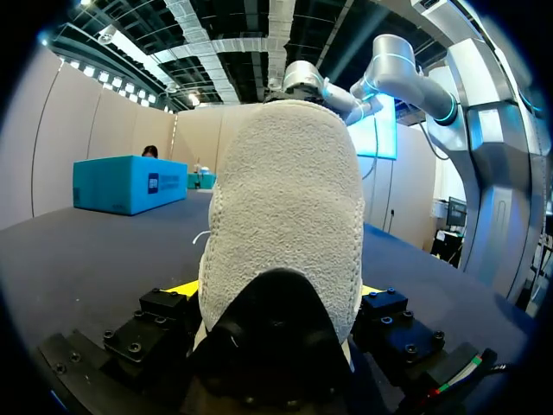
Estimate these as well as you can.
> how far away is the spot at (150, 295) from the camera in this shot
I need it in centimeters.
6 cm
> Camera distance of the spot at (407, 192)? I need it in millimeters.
2064 mm
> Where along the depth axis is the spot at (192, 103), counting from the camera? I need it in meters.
4.84 m
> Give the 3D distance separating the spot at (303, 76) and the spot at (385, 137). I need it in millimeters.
1378 mm
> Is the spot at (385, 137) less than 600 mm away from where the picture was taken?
no
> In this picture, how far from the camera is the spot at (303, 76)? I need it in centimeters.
32 cm
